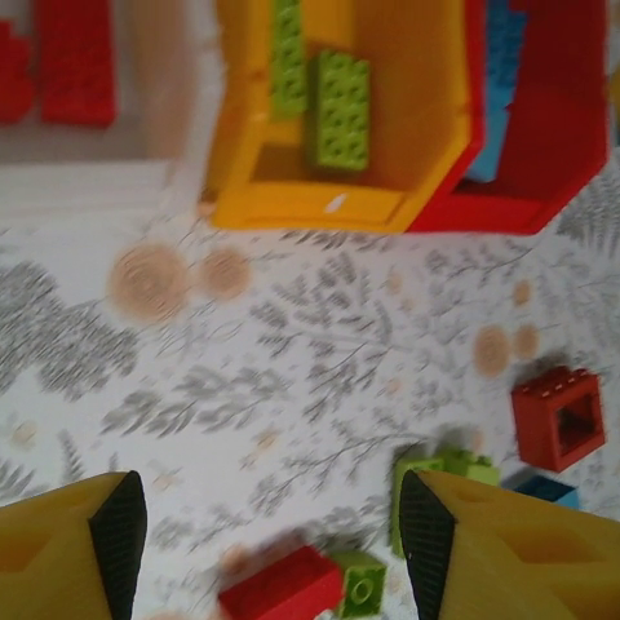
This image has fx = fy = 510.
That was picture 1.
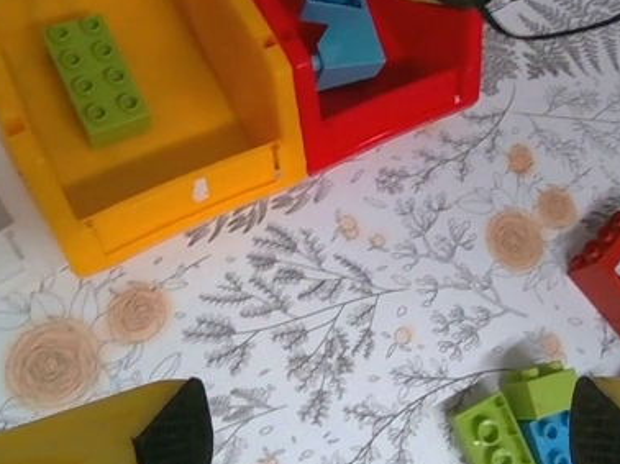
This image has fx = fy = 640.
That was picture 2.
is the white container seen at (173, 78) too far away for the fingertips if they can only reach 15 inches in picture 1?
No
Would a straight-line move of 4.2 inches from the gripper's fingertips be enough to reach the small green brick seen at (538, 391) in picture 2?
No
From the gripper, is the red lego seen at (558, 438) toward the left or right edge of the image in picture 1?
Right
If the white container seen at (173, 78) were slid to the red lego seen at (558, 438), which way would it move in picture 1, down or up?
Down
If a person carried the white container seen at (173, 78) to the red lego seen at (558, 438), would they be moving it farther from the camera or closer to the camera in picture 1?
Farther
